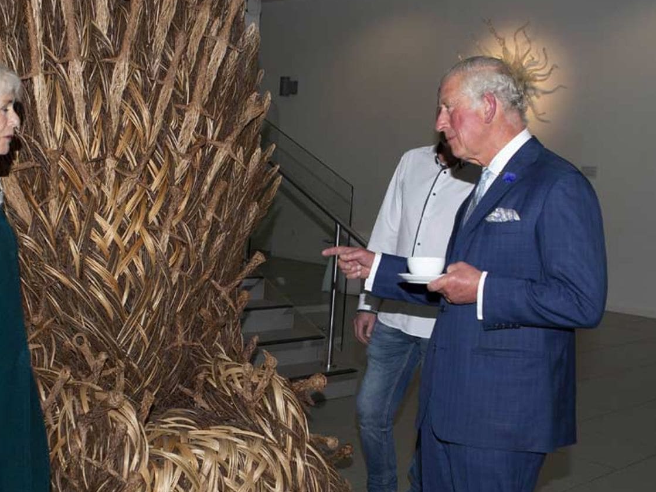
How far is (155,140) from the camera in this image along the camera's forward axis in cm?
242

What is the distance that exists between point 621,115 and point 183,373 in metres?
7.48

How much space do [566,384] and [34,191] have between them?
145cm

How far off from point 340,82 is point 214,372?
31.6ft

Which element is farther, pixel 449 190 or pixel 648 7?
pixel 648 7

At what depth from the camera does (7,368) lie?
197 centimetres

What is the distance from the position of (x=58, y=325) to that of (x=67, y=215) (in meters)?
0.33

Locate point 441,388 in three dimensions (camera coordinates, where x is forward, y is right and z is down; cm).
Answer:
(204, 25, 32)

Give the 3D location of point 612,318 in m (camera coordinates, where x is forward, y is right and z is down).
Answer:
(8.84, 2.72, 0.70)

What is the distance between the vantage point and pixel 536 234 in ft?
6.35

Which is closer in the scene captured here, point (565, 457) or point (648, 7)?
point (565, 457)

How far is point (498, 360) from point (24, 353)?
107 centimetres

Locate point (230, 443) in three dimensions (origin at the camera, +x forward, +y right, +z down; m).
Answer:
(2.49, -0.27, 0.56)

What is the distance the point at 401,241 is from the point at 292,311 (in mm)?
2634

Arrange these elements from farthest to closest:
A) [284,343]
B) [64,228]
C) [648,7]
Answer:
[648,7], [284,343], [64,228]

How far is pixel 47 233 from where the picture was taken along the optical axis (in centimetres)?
237

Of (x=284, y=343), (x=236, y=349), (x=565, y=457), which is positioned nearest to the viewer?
(x=236, y=349)

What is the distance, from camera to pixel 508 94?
2.01 m

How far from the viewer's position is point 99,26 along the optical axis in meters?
2.40

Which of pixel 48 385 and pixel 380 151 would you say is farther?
pixel 380 151

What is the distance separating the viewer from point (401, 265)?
2404 millimetres

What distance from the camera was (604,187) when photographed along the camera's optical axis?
9417 mm

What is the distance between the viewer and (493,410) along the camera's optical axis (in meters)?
1.96
